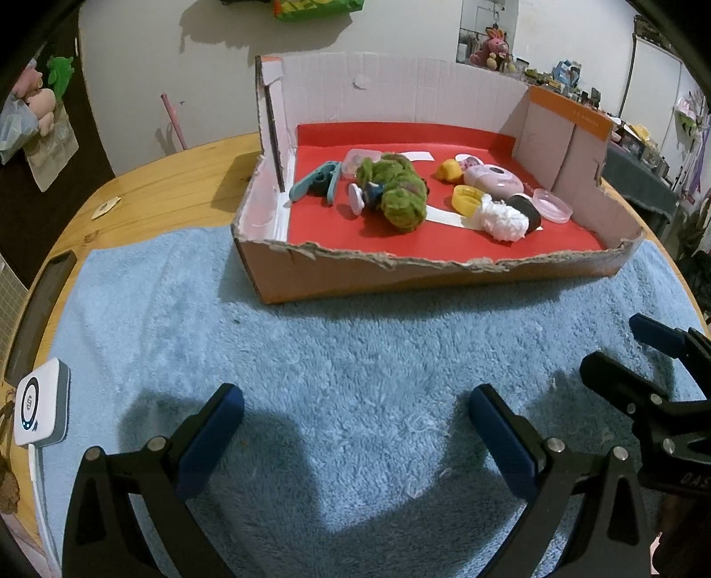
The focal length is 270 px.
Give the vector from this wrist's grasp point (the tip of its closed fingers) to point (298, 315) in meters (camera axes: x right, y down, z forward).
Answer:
(-0.027, -0.031, 0.002)

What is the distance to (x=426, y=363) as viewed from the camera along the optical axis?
117 mm

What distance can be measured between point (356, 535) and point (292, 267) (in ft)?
0.35

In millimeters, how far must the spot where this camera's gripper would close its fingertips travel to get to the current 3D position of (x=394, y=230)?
92

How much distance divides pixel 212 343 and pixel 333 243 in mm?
87

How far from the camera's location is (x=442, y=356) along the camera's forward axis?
118 millimetres

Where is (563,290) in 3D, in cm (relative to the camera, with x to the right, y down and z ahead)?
(14.0, -1.1, 14.3)

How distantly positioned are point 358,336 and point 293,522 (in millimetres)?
87

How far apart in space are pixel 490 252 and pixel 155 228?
0.909ft

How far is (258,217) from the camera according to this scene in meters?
0.12

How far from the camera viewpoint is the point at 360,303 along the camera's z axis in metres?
0.14

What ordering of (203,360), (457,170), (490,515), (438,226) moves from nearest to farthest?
(490,515), (203,360), (438,226), (457,170)

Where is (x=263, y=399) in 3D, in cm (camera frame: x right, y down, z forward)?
(-3.9, 3.9, 10.7)

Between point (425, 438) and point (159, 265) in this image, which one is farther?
point (159, 265)

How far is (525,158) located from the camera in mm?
246

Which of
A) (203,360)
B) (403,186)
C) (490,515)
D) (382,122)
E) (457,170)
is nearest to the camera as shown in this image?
(490,515)

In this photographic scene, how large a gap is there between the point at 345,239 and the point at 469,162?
0.15 meters

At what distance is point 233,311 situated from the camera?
5.26 inches

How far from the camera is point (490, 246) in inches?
6.19

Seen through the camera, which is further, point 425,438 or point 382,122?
point 382,122

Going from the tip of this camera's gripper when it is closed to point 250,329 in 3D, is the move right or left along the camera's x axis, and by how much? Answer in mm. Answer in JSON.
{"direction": "left", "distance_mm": 51}

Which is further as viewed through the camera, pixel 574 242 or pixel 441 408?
pixel 574 242

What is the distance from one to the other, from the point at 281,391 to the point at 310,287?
0.05m

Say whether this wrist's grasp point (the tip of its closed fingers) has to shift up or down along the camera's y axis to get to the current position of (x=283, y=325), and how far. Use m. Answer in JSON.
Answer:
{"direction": "up", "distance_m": 0.026}

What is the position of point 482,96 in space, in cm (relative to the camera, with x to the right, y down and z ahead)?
(14.3, -23.5, 21.0)

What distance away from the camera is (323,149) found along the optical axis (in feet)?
0.82

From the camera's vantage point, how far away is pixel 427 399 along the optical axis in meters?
0.11
